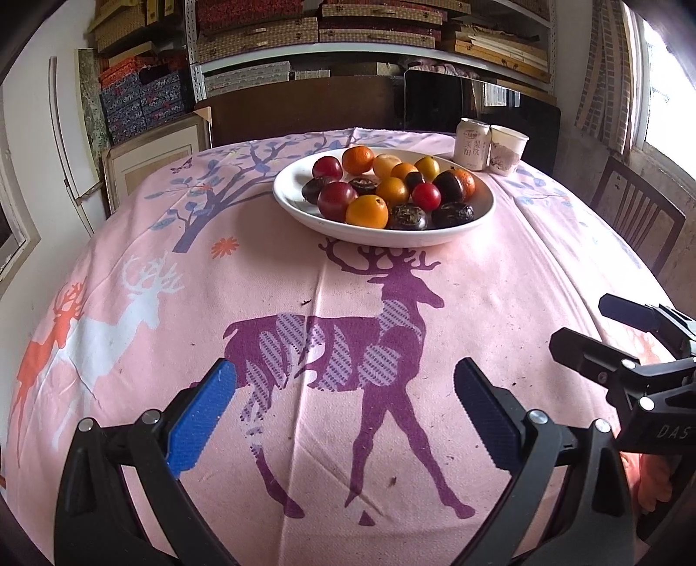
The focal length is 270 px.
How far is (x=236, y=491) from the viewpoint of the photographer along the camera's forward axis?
0.104 metres

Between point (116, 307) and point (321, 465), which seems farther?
point (116, 307)

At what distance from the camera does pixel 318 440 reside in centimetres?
12.9

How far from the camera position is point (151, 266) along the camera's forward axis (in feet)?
0.779

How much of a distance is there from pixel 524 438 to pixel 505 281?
0.190 meters

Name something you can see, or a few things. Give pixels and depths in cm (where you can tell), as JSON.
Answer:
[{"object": "fruits", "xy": [389, 192], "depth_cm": 25.8}, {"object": "bowl", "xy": [305, 208]}]

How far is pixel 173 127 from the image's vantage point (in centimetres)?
86.8

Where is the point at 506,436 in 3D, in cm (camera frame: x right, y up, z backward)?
(5.1, -4.7, -6.2)

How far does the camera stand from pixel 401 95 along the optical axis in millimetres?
959

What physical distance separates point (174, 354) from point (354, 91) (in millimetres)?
1203

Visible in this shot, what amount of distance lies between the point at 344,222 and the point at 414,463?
0.211 metres

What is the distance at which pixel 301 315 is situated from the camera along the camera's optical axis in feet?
0.634

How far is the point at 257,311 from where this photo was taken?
0.645ft

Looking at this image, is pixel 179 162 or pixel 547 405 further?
pixel 179 162

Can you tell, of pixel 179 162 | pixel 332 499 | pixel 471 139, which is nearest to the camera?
pixel 332 499

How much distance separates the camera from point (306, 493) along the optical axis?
10.7cm

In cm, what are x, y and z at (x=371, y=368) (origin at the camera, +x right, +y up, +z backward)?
(1.7, -5.1, -16.3)

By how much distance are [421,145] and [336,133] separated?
0.623 feet
